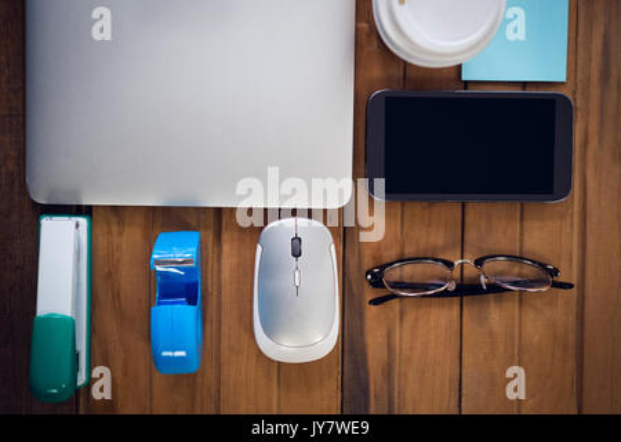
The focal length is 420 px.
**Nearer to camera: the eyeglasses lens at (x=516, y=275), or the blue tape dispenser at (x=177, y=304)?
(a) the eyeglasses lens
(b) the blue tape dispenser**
b

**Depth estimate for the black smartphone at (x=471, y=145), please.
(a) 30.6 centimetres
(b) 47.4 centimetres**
a

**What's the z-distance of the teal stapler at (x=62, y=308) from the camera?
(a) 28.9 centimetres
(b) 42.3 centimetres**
a

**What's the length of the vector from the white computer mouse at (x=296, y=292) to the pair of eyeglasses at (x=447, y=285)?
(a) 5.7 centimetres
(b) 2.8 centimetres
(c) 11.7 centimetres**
c

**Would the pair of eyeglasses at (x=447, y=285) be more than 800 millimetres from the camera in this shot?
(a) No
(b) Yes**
a

